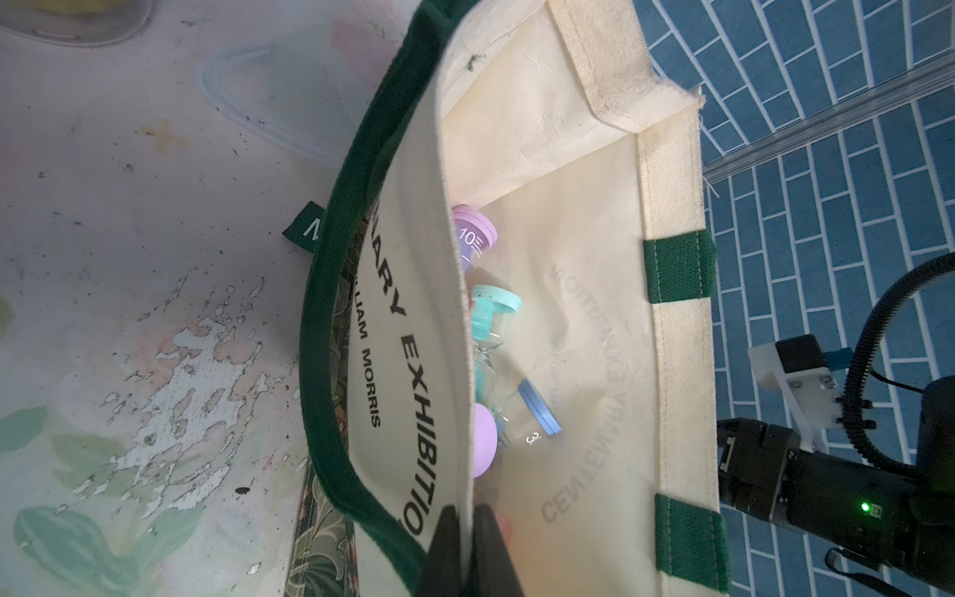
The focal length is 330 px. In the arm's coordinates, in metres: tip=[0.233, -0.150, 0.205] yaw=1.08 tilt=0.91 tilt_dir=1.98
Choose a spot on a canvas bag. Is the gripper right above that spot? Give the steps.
Canvas bag: at (584, 267)
Where the gripper would land: (361, 448)
Gap right in the picture ≈ 0.155 m
Gap up in the picture ≈ 0.108 m
Picture right, in the arm's axes = (cos(yaw), sin(yaw)) = (cos(1.08), sin(1.08)) = (0.471, 0.882)
Picture up, in the arm's axes = (-sin(yaw), cos(yaw)) = (-0.882, 0.471)
Move = gap right × picture right + gap up × picture up = 0.155 × (0.471, 0.882) + 0.108 × (-0.882, 0.471) = (-0.022, 0.188) m
Target = tip + move = (0.233, -0.150) + (-0.022, 0.188) = (0.211, 0.038) m
Distance to move = √((-0.022)² + 0.188²) = 0.189 m
Lined up (within 0.02 m)? 0.189 ≥ 0.02, so no
